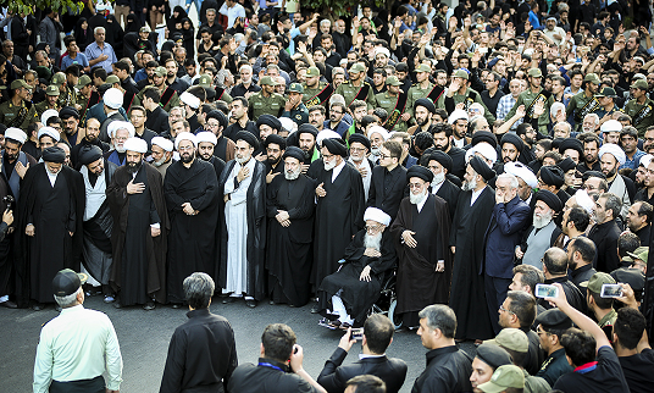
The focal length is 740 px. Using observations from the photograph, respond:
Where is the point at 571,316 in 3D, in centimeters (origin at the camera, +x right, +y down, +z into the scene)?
(155, 76, 471)

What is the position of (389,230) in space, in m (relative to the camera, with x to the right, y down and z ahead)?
(0.67, 0.36, 7.98)

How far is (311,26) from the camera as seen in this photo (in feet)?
56.5

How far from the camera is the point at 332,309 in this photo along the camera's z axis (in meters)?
7.82

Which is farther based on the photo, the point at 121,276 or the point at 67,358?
the point at 121,276

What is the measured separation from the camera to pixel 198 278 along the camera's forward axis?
515 centimetres

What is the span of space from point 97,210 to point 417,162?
3.85 metres

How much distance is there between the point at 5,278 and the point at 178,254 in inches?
77.9

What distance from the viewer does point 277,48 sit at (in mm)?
13958

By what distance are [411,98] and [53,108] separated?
221 inches

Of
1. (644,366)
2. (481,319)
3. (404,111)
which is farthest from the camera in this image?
(404,111)

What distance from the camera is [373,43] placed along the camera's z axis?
15734 mm

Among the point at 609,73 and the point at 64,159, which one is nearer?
the point at 64,159

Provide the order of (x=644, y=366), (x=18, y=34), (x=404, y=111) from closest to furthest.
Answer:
(x=644, y=366) < (x=404, y=111) < (x=18, y=34)

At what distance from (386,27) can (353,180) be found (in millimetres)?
10726

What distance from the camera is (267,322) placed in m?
8.17

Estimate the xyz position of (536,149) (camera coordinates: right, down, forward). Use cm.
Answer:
(259, -58, 921)

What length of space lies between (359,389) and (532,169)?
580 centimetres

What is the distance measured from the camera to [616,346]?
15.9 feet

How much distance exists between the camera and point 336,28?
1695 cm

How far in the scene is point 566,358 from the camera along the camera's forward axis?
15.8 feet

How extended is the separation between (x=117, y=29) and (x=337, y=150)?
33.6 feet

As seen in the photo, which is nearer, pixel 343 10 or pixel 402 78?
pixel 402 78
